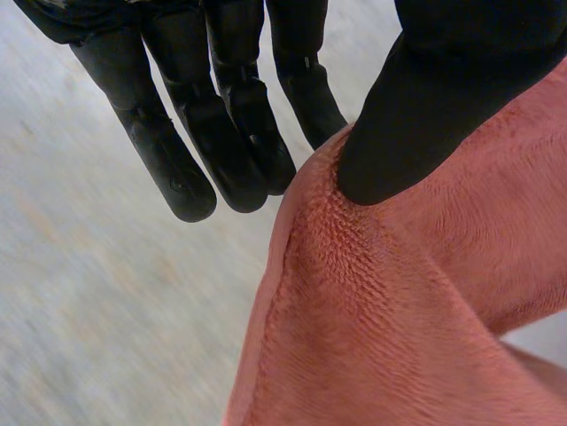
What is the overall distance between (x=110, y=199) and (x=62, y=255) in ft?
0.368

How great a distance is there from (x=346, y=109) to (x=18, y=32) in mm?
611

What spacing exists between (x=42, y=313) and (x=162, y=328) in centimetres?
17.7

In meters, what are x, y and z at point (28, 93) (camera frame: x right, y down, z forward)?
(-0.435, -0.208, 0.587)

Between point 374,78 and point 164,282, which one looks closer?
point 164,282

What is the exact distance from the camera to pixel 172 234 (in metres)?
0.582

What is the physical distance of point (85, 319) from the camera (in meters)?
0.527

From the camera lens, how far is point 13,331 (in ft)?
1.657

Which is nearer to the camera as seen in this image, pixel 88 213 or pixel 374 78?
pixel 88 213

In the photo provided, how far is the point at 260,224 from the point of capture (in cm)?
61.5

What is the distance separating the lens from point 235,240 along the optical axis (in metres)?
0.599

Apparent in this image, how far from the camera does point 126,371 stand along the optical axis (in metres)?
0.521

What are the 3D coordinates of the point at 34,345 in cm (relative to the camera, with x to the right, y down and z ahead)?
(-36.8, 19.0, 50.6)

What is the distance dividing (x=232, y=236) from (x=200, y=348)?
187 millimetres

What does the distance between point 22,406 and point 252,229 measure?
16.41 inches

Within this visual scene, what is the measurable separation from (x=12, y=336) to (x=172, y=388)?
0.243 metres

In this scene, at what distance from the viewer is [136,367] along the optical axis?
20.67 inches

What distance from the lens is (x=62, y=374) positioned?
19.87 inches

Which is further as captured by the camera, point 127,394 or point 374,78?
point 374,78

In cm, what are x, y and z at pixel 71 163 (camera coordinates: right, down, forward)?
(-35.5, -8.7, 57.6)

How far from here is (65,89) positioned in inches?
23.65
